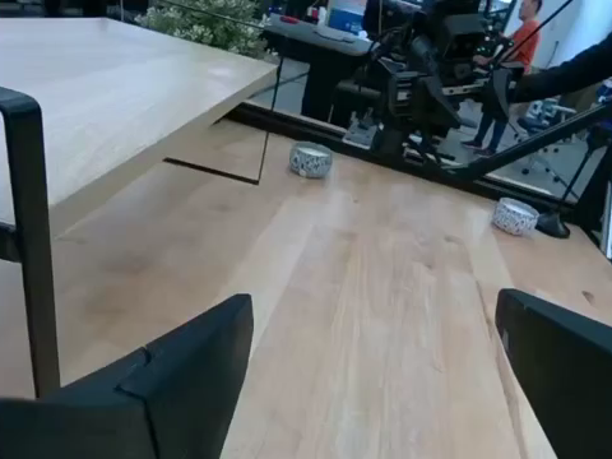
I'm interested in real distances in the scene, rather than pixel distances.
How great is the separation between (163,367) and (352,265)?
1.152ft

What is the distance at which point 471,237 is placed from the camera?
0.54 metres

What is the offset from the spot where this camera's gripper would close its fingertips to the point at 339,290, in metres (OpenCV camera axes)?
(0.014, 0.035, 0.265)

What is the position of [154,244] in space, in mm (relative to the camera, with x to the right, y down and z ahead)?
(-132, 13, 373)

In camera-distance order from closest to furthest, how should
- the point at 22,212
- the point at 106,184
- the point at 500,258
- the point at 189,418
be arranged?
1. the point at 189,418
2. the point at 22,212
3. the point at 106,184
4. the point at 500,258

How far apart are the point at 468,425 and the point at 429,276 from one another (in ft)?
0.59

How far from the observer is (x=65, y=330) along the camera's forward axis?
0.887ft

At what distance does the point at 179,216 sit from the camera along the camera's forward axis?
42.3 centimetres

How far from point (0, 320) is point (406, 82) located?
47.6 cm

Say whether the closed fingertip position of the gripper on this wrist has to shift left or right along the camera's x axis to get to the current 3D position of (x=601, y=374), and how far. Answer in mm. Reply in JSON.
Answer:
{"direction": "right", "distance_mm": 33}

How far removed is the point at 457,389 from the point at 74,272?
0.30m

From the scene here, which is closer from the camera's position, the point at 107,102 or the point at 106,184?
the point at 106,184

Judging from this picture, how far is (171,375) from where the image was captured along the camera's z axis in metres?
0.07

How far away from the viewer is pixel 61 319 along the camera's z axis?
0.28m

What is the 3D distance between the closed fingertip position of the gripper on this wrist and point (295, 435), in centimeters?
16.5

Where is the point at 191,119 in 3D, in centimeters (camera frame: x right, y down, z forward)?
(-6.2, -6.0, 23.1)

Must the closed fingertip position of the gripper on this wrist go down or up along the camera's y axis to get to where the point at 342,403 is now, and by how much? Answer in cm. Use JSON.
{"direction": "down", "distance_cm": 9.2}

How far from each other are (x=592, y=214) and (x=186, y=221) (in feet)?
2.17

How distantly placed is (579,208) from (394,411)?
0.61 meters

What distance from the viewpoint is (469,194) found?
68.9 centimetres

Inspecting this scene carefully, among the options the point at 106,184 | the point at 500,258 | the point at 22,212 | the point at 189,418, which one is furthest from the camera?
the point at 500,258

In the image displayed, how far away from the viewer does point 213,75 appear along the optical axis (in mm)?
336

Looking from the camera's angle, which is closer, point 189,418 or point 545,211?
point 189,418

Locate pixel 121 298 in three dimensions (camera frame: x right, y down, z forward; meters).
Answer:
(-0.132, 0.050, 0.306)

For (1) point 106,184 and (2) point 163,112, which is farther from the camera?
(2) point 163,112

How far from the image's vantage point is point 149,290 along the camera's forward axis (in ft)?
1.05

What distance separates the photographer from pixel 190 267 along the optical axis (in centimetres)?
35.6
